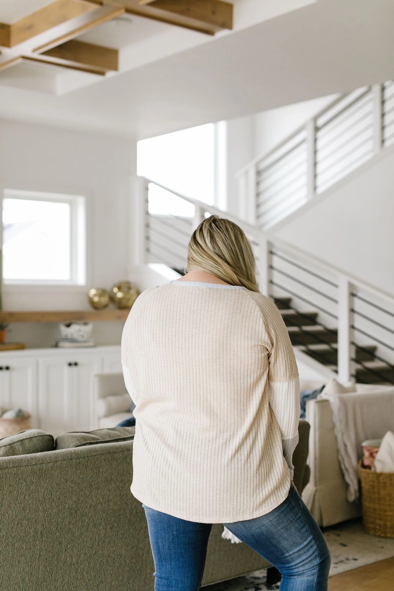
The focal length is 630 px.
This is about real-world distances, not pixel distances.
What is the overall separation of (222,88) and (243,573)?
334cm

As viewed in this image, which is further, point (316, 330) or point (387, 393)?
point (316, 330)

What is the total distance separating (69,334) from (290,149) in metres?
3.60

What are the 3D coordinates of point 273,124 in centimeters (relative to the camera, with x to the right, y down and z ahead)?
(109, -243, 890)

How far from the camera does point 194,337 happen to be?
4.59ft

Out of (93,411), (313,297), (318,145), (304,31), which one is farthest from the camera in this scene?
(318,145)

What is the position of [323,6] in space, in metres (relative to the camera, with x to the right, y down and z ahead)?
(0.65, -1.49, 3.23)

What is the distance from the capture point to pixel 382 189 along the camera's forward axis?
5965mm

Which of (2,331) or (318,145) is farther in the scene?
(318,145)

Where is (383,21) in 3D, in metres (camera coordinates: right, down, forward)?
(1.02, -1.50, 3.42)

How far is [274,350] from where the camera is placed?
142 centimetres

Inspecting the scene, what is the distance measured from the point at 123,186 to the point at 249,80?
2.26 meters

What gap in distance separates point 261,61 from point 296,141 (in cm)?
493

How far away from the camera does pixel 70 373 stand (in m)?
5.51

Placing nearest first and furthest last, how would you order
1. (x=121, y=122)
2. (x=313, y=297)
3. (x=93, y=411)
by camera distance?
(x=93, y=411)
(x=121, y=122)
(x=313, y=297)

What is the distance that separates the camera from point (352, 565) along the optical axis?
2.94 m

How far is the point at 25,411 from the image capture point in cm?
475

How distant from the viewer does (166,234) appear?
810 cm

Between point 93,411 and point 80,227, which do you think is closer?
point 93,411

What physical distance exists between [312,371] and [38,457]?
323 centimetres

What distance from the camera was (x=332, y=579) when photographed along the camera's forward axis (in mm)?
2787

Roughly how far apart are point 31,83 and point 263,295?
4.03 m

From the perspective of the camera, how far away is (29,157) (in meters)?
5.72
